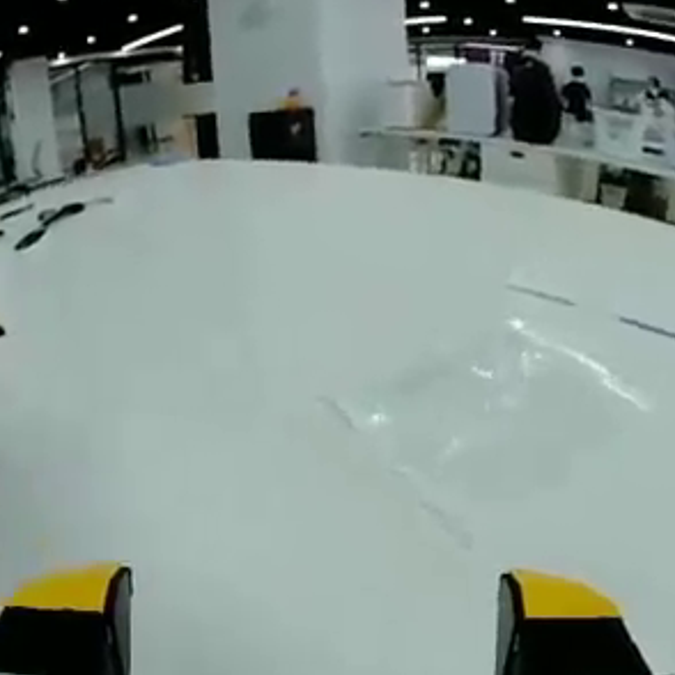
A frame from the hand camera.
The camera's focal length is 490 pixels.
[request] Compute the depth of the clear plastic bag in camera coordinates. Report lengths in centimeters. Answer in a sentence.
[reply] It's 33.4 centimetres away.
